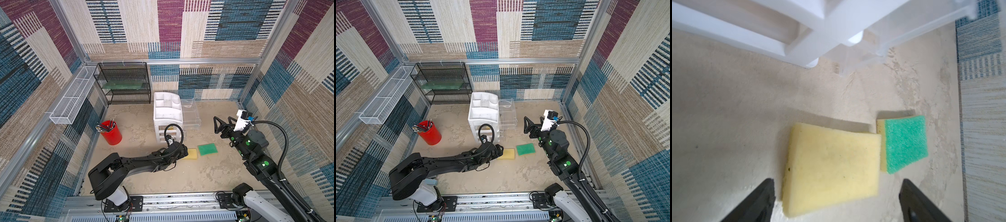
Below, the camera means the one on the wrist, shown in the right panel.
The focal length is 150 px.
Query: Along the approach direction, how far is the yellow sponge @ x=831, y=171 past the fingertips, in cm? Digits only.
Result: 4.3
